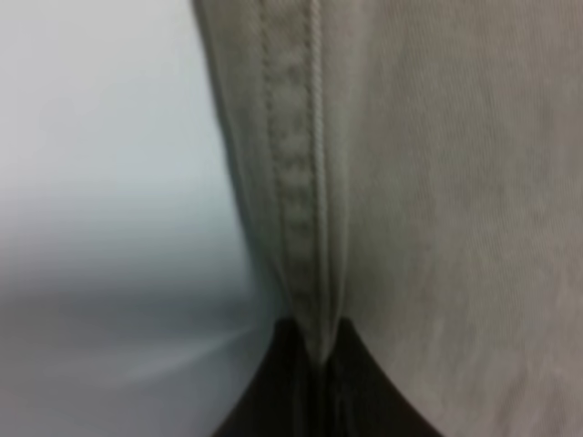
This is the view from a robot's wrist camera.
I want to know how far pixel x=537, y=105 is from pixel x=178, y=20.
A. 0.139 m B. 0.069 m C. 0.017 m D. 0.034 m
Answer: B
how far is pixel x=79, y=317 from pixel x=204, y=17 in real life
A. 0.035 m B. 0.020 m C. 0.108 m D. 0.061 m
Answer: D
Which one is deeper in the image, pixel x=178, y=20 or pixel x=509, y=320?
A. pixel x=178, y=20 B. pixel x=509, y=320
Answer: B
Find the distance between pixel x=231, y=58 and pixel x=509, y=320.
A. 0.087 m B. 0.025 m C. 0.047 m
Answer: A
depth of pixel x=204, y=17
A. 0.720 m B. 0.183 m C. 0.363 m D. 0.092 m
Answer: D
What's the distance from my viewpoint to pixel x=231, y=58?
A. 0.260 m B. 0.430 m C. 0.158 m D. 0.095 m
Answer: D
